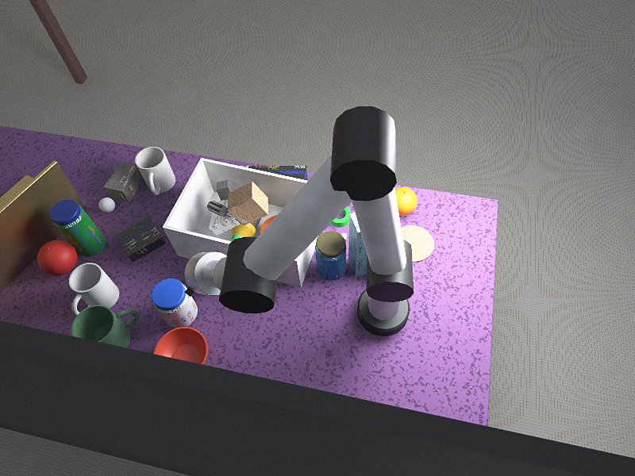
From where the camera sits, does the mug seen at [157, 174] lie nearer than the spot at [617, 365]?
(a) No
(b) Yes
(b)
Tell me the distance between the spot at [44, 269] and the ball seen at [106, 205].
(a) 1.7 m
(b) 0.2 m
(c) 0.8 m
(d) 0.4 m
(b)
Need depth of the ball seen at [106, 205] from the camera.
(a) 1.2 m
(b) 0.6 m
(a)
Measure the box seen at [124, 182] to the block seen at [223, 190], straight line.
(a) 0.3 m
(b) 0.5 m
(a)
